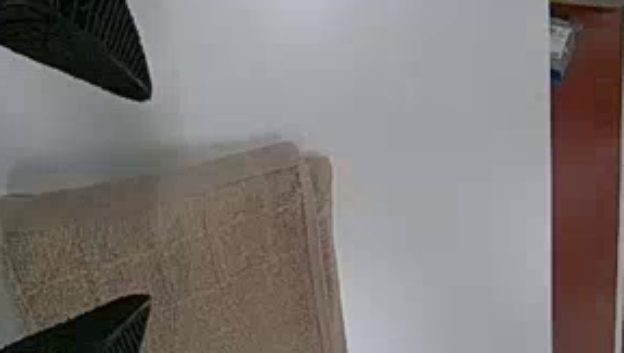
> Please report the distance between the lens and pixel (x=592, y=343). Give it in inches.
99.8 in
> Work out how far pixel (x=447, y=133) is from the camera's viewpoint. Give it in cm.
36.4 cm
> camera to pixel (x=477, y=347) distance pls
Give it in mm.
411 mm
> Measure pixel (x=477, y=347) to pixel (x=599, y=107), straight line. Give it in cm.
241.8 cm
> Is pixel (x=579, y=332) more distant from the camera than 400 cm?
no
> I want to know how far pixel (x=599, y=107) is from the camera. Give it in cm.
236.7 cm
